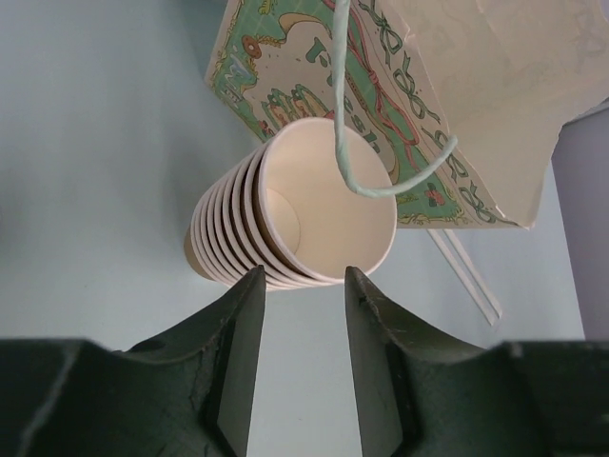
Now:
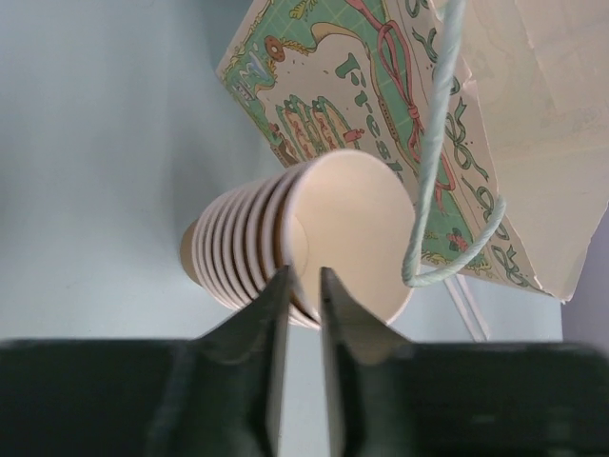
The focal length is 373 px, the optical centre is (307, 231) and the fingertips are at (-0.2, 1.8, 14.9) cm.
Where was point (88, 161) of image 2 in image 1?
[92, 171]
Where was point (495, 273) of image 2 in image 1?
[468, 217]
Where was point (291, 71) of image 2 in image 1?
[269, 66]
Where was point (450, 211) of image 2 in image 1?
[421, 166]
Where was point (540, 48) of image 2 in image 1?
[488, 11]
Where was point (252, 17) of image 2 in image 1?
[228, 21]
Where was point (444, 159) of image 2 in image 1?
[405, 114]
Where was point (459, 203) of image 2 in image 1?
[425, 155]
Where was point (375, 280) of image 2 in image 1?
[366, 242]
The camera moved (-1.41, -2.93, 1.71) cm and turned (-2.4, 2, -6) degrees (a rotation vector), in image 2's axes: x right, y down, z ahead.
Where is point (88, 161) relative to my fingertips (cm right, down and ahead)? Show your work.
Match in image 1: (92, 171)
Lens distortion: small
With the camera's turn undone = (92, 171) rotated by (2.4, -2, 6) degrees = (81, 130)
Parallax in y = 130 - 161 = -31 px
Pixels from centre = 130 - 231 = -101 px
Depth = (focal length * move down - pixels from centre * move ahead) / parallax = (373 * (-2.93) - (-101) * 1.71) / (-31) = (-1092.89 - (-172.71)) / (-31) = -920.18 / (-31) = 29.7 cm
Right of the camera ~ -17.7 cm
Down from the camera ~ -5.6 cm
Offset = (right, down, depth) - fingertips = (-17.7, -5.6, 29.7) - (-0.2, 1.8, 14.9) = (-17.5, -7.4, 14.8) cm
Would closing now pinch that exact spot? no
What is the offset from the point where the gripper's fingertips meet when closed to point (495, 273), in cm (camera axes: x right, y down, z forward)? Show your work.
Match in image 1: (468, 217)
Lens distortion: small
With the camera's turn undone = (468, 217) rotated by (2.4, -2, 6) degrees = (454, 218)
Parallax in y = 218 - 273 = -55 px
Pixels from centre = 218 - 231 = -13 px
Depth = (focal length * move down - pixels from centre * move ahead) / parallax = (373 * (-2.93) - (-13) * 1.71) / (-55) = (-1092.89 - (-22.23)) / (-55) = -1070.66 / (-55) = 19.5 cm
Right of the camera = (x - centre x) * depth / focal length = (495 - 307) * 19.5 / 373 = 9.8 cm
Down from the camera = (y - centre y) * depth / focal length = (273 - 231) * 19.5 / 373 = 2.2 cm
Offset = (right, down, depth) - fingertips = (9.8, 2.2, 19.5) - (-0.2, 1.8, 14.9) = (10.0, 0.4, 4.6) cm
Would closing now pinch that exact spot? no
